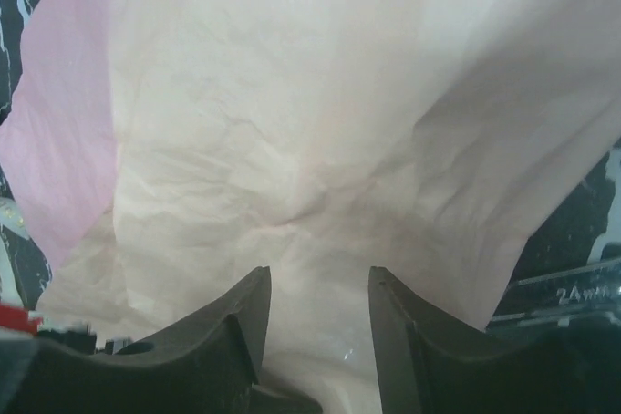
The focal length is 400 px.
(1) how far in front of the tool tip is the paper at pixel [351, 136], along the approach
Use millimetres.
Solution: The approach-axis offset between the TCP and the paper at pixel [351, 136] is 74 mm.
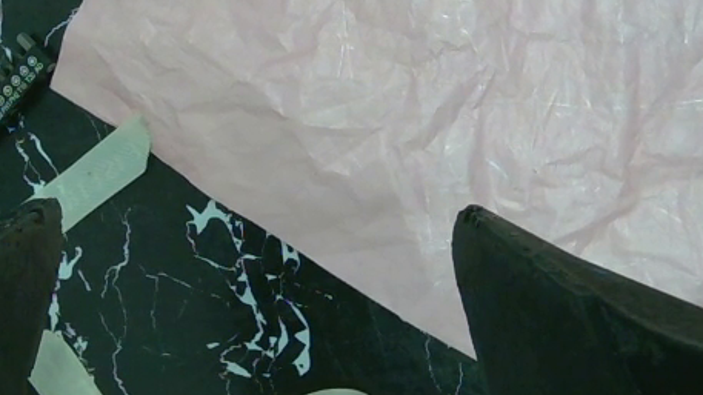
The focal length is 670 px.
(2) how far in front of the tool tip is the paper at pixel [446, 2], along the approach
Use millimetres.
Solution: The approach-axis offset between the TCP and the paper at pixel [446, 2] is 150 mm.
